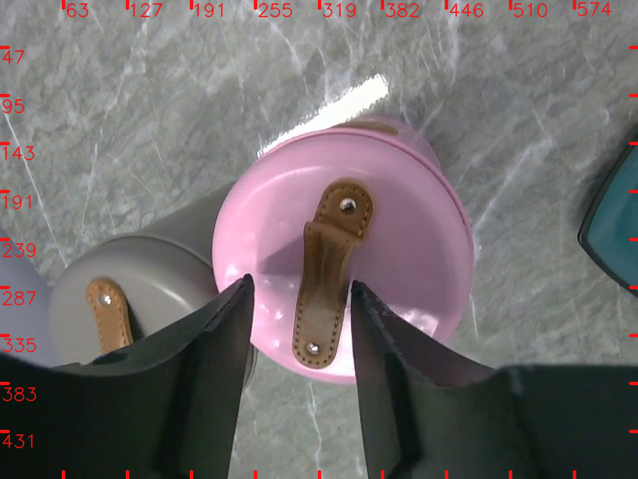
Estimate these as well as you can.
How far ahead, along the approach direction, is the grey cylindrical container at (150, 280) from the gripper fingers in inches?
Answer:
0.6
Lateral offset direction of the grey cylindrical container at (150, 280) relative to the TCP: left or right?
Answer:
left
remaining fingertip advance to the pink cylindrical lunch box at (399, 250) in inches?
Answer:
0.3
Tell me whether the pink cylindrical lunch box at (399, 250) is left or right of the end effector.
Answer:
right
